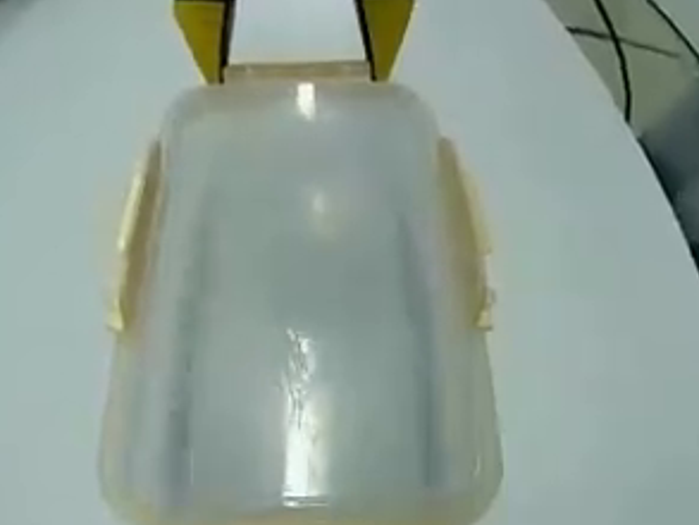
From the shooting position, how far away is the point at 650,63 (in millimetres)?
1884

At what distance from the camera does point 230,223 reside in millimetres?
191

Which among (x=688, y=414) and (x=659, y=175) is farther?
(x=659, y=175)

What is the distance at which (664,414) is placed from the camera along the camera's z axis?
19.9cm

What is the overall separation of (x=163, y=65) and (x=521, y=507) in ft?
1.122

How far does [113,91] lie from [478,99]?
0.243 metres

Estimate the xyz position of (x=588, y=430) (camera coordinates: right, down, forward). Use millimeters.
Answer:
(106, 70, 194)

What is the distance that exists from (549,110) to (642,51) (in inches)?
88.43

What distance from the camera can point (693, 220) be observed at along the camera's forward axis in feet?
0.975

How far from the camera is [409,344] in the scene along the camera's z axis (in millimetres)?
180

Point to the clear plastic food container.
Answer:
[306,335]

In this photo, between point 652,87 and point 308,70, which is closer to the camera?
point 308,70

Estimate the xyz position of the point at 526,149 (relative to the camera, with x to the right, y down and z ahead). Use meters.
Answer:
(0.106, -0.069, 0.286)

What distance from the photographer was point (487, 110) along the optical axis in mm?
304

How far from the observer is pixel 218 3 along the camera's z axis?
17.4 centimetres

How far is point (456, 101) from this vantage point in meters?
0.307

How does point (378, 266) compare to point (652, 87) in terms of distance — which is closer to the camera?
point (378, 266)

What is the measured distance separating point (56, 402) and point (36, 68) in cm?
29.1
